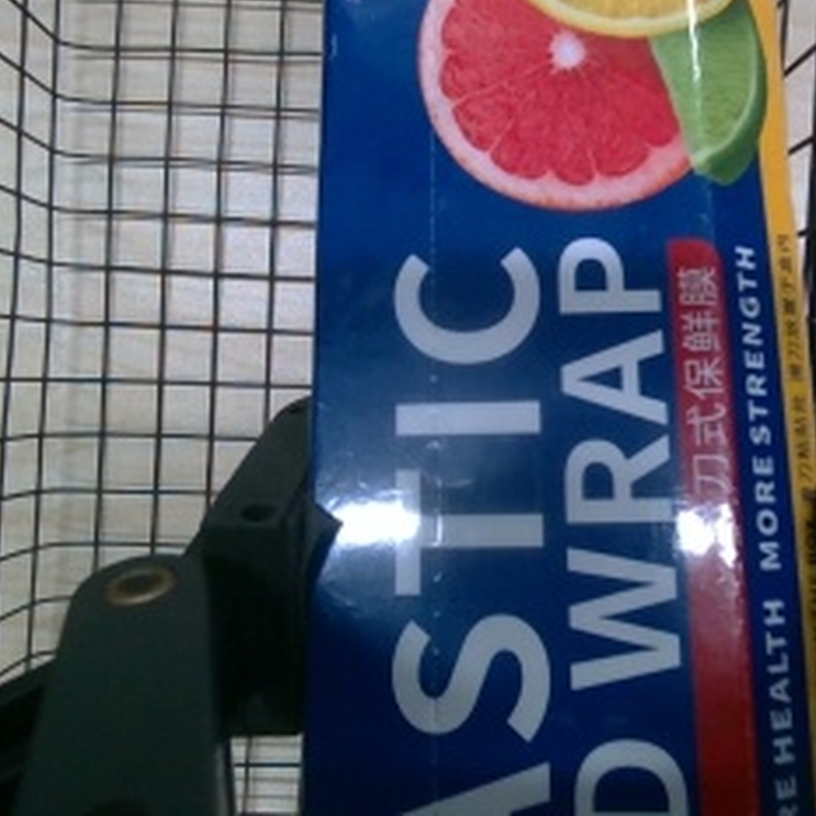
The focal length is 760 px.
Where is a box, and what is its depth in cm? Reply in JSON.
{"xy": [572, 614], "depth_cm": 7.2}
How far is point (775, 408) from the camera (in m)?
0.08
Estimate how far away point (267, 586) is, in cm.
7.0
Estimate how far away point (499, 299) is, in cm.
7.8
